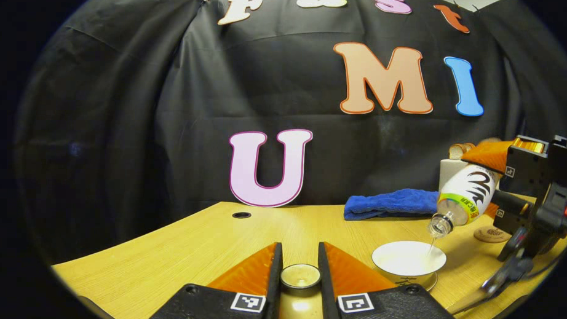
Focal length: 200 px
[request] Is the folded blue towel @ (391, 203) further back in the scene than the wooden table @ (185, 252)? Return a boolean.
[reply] True
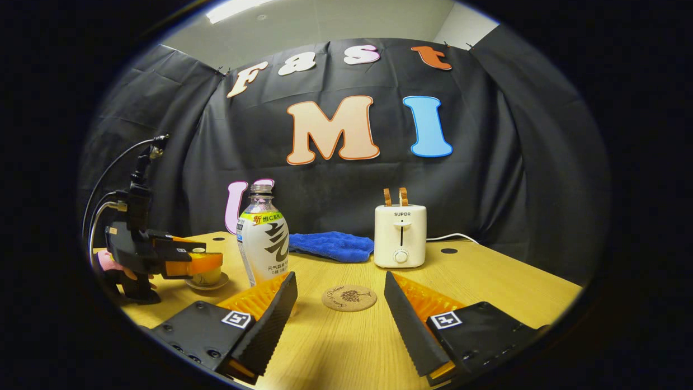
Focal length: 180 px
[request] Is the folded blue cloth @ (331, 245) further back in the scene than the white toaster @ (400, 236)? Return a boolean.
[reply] True
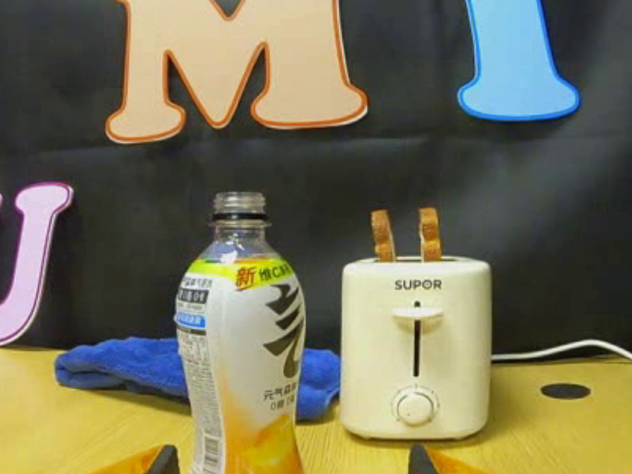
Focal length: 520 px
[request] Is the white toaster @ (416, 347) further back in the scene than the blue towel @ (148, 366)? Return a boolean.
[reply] False
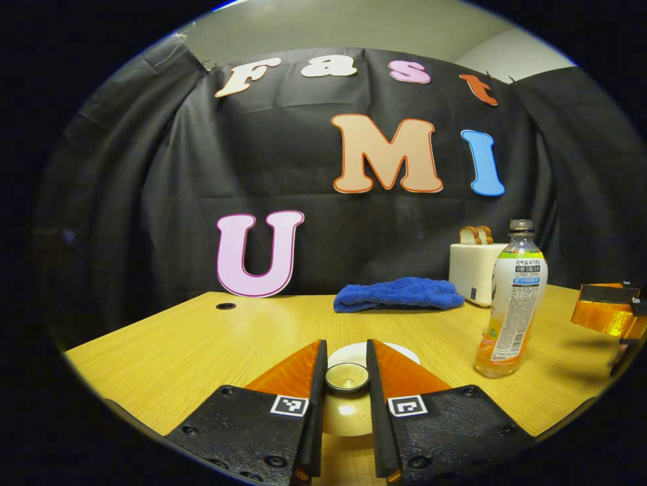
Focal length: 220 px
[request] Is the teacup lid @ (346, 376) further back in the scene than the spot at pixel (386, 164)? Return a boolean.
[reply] False
